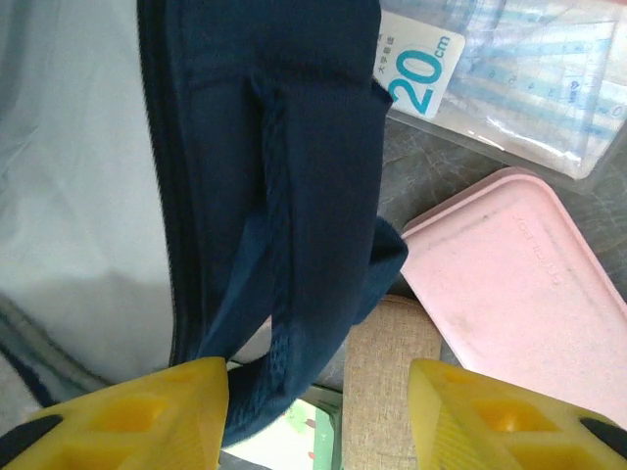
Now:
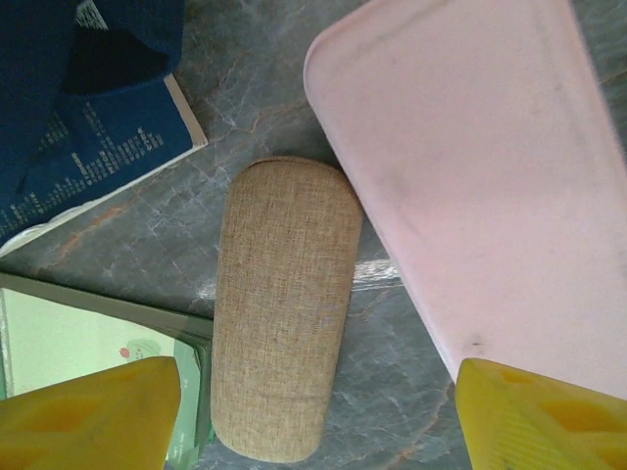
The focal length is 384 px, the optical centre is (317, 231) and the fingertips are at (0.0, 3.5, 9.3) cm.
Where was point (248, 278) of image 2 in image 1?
[365, 376]
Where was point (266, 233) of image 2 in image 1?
[376, 349]
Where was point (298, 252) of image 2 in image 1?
[398, 362]
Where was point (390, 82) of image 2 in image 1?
[452, 264]
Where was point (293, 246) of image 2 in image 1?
[394, 358]
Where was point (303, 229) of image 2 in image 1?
[400, 348]
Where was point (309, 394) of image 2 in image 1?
[410, 455]
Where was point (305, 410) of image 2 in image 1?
[408, 466]
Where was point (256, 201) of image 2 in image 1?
[368, 329]
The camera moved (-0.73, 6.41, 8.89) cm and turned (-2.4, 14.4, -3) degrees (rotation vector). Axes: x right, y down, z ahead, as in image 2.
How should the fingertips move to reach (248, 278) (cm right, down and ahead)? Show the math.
Match in image 1: (365, 376)
Lens distortion: small
With the camera's turn undone = (365, 376) rotated by (2.4, -14.4, 3) degrees = (261, 358)
Disparity in y = 358 - 278 = 80 px
Pixels from centre = 358 - 231 = 127 px
Depth = (focal length * move down - pixels from centre * move ahead) / disparity = (384 * 6.41 - 127 * 8.89) / 80 = (2461.44 - 1129.03) / 80 = 1332.41 / 80 = 16.7 cm
Right of the camera = (x - centre x) * depth / focal length = (248 - 317) * 16.7 / 384 = -3.0 cm
Down from the camera = (y - centre y) * depth / focal length = (278 - 231) * 16.7 / 384 = 2.0 cm
Offset = (right, down, depth) - fingertips = (-3.0, 2.0, 16.7) - (0.0, 3.5, 9.3) = (-3.0, -1.5, 7.4) cm
Would closing now pinch that exact spot? no
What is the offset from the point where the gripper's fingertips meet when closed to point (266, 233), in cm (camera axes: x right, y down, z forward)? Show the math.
Match in image 1: (376, 349)
Lens distortion: small
With the camera's turn undone = (376, 349) rotated by (2.4, -14.4, 3) degrees = (273, 331)
Disparity in y = 331 - 233 = 98 px
Pixels from centre = 331 - 231 = 100 px
Depth = (focal length * move down - pixels from centre * move ahead) / disparity = (384 * 6.41 - 100 * 8.89) / 98 = (2461.44 - 889) / 98 = 1572.44 / 98 = 16.0 cm
Right of the camera = (x - centre x) * depth / focal length = (266 - 317) * 16.0 / 384 = -2.1 cm
Down from the camera = (y - centre y) * depth / focal length = (233 - 231) * 16.0 / 384 = 0.1 cm
Offset = (right, down, depth) - fingertips = (-2.1, 0.1, 16.0) - (0.0, 3.5, 9.3) = (-2.1, -3.4, 6.7) cm
Would closing now pinch that exact spot? no
